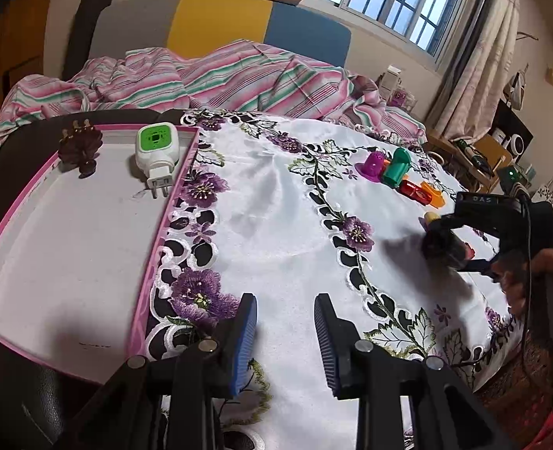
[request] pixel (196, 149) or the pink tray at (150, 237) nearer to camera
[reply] the pink tray at (150, 237)
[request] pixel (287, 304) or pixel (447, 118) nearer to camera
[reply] pixel (287, 304)
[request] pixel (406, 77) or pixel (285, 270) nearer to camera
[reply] pixel (285, 270)
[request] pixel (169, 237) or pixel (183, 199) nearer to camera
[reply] pixel (169, 237)
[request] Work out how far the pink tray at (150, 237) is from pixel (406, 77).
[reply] ~1724 millimetres
